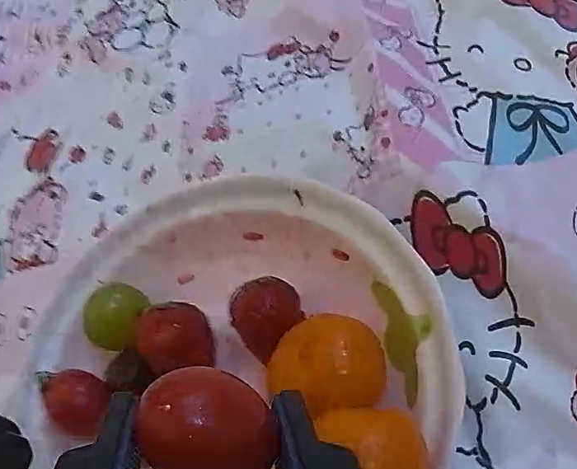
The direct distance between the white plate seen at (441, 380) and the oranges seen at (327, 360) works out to 40mm.
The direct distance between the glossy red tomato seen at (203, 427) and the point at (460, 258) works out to 127mm.
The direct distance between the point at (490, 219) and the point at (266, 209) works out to 98mm.
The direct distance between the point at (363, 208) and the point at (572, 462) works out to 126mm.
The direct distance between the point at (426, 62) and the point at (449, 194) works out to 86mm.
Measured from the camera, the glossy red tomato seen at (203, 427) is 97mm away.
